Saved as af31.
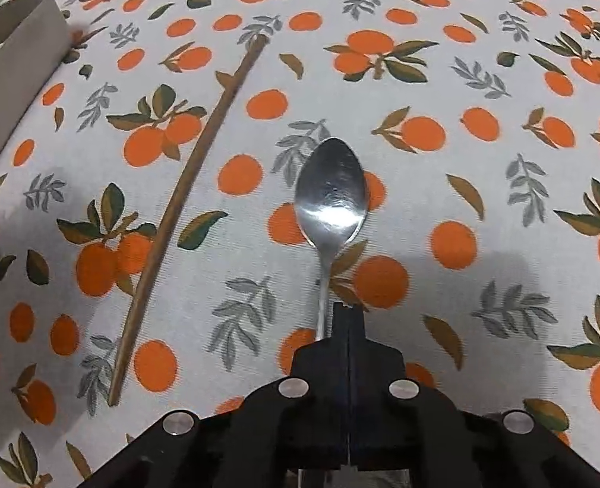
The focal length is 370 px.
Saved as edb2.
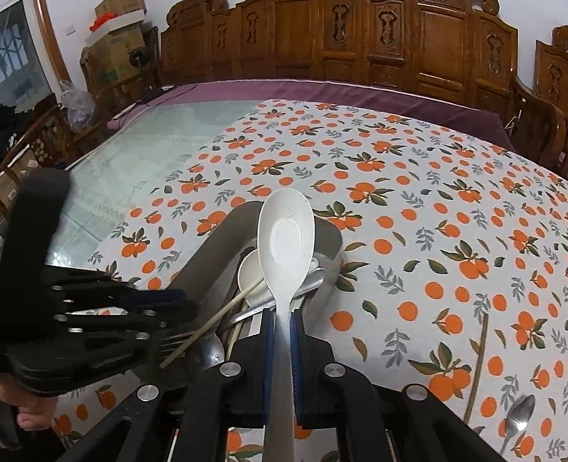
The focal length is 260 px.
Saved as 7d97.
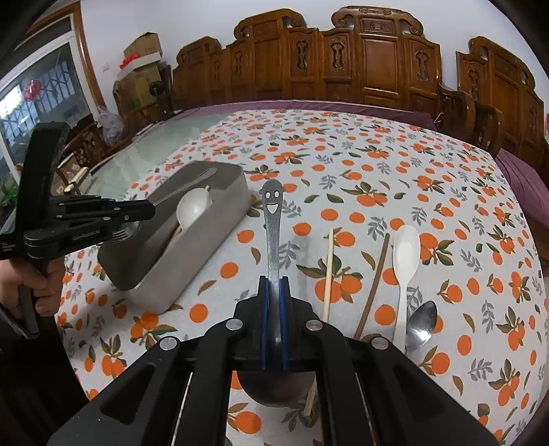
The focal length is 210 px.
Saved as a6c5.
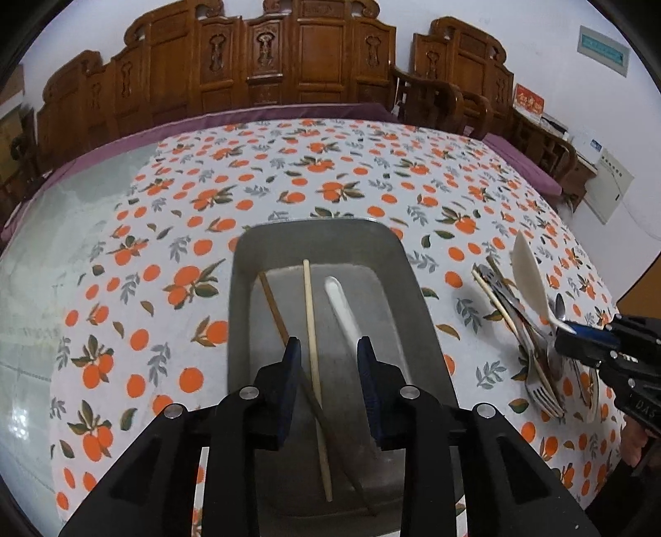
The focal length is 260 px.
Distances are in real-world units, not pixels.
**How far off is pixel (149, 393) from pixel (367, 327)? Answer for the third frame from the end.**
approx 0.21 m

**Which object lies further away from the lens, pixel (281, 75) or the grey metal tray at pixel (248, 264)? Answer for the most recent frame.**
Pixel (281, 75) is deeper.

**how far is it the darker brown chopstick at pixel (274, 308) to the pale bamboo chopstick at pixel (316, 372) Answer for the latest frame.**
Straight line: 0.06 m.

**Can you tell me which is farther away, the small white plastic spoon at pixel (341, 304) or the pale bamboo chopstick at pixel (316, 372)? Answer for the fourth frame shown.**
The small white plastic spoon is the more distant one.

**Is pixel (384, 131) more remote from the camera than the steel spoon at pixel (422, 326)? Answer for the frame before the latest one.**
Yes

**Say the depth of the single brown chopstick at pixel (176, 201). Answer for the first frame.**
Its depth is about 0.16 m.

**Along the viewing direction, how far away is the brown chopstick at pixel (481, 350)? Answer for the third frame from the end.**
0.19 m or so.

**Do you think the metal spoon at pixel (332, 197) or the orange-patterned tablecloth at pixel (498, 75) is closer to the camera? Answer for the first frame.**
The metal spoon, it seems.

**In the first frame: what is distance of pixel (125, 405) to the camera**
About 0.13 m.

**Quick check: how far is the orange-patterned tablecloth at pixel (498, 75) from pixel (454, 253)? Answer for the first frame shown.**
Approximately 0.12 m.

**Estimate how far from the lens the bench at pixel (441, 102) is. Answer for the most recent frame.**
Maybe 0.65 m.

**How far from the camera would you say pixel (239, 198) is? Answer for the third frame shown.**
Depth: 0.26 m.

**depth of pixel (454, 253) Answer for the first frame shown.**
Roughly 0.14 m.

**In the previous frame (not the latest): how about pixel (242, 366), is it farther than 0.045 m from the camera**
Yes

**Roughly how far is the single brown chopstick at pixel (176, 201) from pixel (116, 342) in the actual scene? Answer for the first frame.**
0.07 m or so.

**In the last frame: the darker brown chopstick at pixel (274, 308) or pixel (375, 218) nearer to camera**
The darker brown chopstick at pixel (274, 308).

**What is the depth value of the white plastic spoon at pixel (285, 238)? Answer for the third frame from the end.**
0.15 m or so.

